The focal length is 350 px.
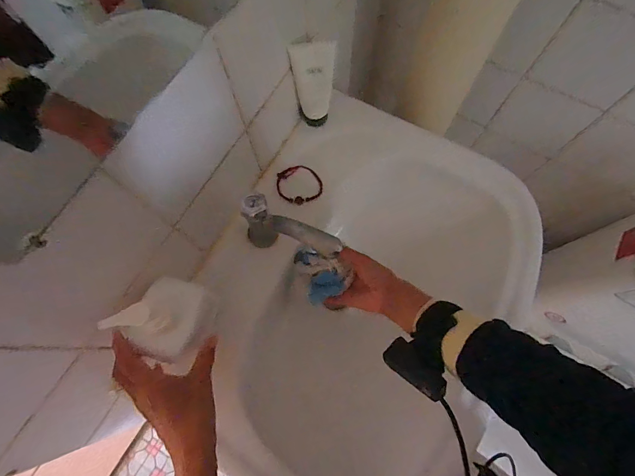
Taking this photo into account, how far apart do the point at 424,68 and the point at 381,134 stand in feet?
0.93

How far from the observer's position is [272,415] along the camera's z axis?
1.497 ft

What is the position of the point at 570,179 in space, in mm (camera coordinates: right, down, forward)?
(532, -123, 730)

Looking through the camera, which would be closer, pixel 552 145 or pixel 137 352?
pixel 137 352

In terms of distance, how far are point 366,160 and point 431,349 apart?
0.31 meters

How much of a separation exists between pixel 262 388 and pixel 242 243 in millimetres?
203

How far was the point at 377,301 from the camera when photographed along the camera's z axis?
1.466ft

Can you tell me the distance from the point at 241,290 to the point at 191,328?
0.485ft

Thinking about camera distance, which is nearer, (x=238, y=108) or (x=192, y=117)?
(x=192, y=117)

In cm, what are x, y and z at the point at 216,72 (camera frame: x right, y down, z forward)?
(-9.7, -15.8, 33.2)

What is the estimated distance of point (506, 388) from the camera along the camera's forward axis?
1.053 feet

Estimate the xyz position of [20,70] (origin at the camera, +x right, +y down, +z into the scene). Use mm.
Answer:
(-409, -231, 477)

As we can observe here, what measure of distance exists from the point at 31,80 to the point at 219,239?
34.6 centimetres

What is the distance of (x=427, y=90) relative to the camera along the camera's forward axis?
2.426 ft

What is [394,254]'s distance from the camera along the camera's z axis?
53.2cm

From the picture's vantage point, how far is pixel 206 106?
34.3 cm

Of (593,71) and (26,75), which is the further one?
(593,71)

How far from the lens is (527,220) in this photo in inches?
19.74

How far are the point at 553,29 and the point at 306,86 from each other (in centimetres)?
40.0

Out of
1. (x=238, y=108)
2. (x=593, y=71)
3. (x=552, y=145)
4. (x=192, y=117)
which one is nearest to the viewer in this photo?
(x=192, y=117)

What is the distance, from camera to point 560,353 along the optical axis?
307 mm

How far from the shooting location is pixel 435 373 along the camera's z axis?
0.37 m

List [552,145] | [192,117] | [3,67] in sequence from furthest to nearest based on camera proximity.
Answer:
1. [552,145]
2. [3,67]
3. [192,117]
